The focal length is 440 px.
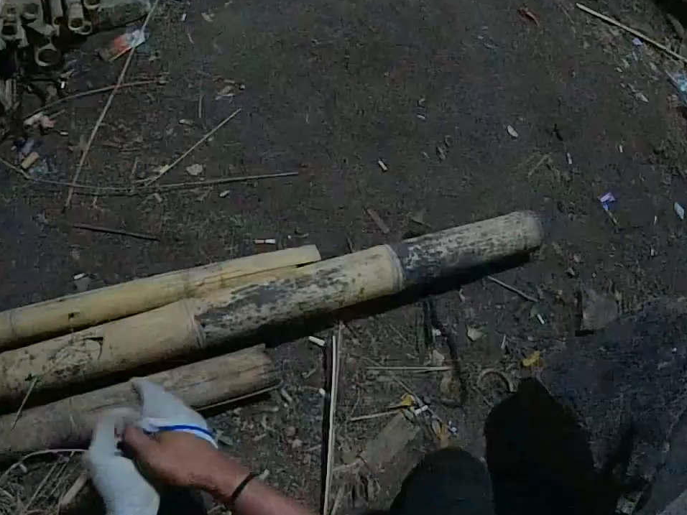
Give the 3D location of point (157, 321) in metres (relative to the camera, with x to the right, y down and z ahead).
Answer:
(-0.312, 0.105, 0.696)

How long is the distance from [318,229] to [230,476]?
0.612 meters

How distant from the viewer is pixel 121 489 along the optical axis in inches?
14.75

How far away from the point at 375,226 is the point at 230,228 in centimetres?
30.8

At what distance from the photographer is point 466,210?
39.69 inches

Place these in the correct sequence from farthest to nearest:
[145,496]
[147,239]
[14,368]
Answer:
1. [147,239]
2. [14,368]
3. [145,496]

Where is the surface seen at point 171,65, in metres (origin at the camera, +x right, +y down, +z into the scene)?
(-0.455, -0.557, 1.095)

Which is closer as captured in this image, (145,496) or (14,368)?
(145,496)

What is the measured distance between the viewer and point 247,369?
71.6cm

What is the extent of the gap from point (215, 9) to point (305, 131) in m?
0.607

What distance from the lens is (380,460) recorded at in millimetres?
760

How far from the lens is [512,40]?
1.239 metres

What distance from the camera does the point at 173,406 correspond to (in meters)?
0.447

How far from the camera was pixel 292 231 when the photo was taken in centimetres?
92.9

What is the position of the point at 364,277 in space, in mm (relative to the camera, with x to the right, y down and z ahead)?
(38, 36, 802)

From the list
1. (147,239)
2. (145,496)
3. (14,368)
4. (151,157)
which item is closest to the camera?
(145,496)

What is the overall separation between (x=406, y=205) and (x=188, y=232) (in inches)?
18.99

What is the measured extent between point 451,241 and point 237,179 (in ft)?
1.589

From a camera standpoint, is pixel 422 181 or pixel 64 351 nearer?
pixel 64 351

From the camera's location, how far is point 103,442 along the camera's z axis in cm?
39.4

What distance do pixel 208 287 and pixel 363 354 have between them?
321 mm

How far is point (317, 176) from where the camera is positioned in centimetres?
99.1

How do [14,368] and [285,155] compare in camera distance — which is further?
[285,155]
